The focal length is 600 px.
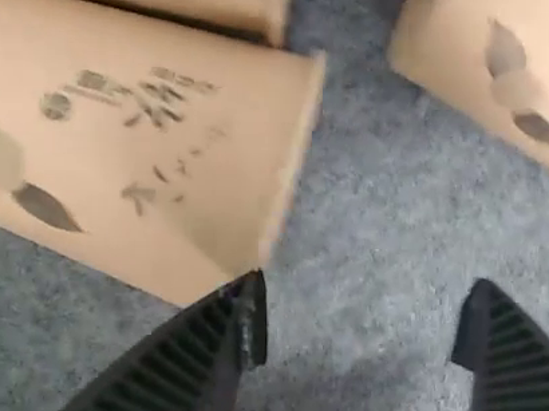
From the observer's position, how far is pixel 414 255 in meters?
0.202

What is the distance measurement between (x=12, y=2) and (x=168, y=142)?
5.2 centimetres

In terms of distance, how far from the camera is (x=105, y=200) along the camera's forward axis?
13.9cm

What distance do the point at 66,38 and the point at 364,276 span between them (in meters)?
0.116

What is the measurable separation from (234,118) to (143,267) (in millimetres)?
43

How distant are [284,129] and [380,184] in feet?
0.235

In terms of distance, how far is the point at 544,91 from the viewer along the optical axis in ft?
0.468

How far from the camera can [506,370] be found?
97mm

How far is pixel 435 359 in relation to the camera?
0.210 metres

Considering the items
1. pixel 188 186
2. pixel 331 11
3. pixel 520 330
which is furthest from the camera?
pixel 331 11

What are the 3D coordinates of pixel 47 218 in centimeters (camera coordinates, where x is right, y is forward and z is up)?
(-5.2, 14.4, -0.3)

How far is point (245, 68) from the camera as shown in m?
0.140

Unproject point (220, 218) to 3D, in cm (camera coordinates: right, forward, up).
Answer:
(-1.2, 13.6, -0.3)

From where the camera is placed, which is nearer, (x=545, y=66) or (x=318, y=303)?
(x=545, y=66)

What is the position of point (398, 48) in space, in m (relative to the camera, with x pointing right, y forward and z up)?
(0.035, 0.170, 0.045)

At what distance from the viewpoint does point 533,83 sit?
143 millimetres

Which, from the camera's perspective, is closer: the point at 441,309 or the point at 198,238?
the point at 198,238

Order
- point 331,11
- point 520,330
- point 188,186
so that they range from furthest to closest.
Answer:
1. point 331,11
2. point 188,186
3. point 520,330

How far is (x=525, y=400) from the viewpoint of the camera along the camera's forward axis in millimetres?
90

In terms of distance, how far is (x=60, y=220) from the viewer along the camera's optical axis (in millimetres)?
144

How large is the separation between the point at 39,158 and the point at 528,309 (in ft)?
0.551

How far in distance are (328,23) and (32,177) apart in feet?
0.323

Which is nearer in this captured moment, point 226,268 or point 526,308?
point 226,268
